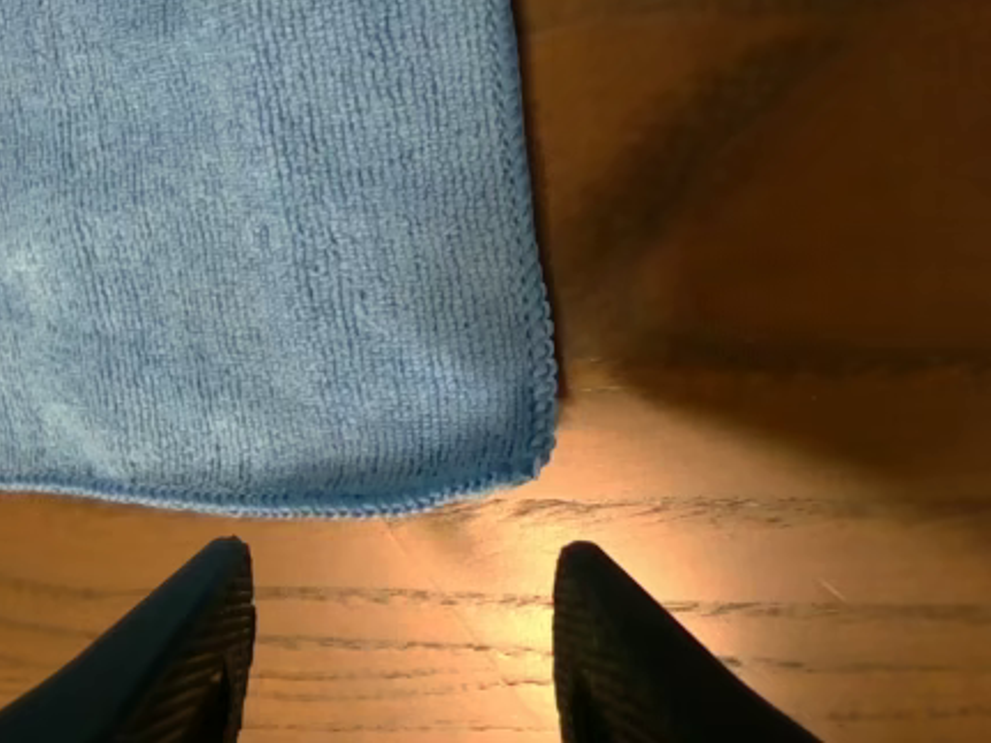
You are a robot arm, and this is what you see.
Looking at the image, does the cloth at pixel <102, 228> sit to the right of the end effector? -> No
up/down in my cam frame to face the cloth at pixel <102, 228>
Tell me briefly. -> Up.
how far forward must the claw go to be level with the cloth at pixel <102, 228>
A rough figure will do. Tell me briefly. -> The cloth at pixel <102, 228>: 75 mm.
